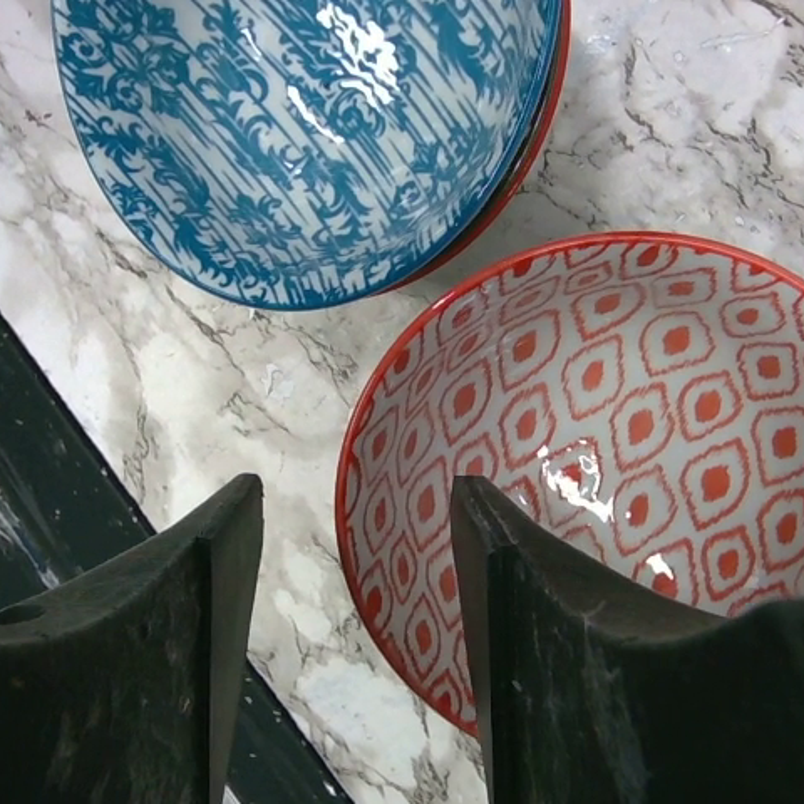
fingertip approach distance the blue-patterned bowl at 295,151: 90 mm
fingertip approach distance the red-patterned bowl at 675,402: 20 mm
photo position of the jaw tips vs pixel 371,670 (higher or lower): Higher
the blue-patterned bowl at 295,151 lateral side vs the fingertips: Left
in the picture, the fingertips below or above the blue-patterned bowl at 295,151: Below
